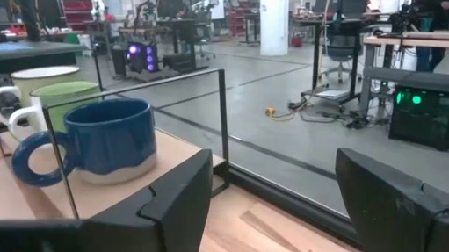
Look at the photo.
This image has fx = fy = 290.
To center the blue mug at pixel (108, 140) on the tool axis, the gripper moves 177 millimeters left and 99 millimeters down.
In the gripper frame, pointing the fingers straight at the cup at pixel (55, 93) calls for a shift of 278 millimeters left and 63 millimeters down.
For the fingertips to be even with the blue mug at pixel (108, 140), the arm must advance 209 millimeters.
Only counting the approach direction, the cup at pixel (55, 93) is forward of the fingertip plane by 281 millimeters.
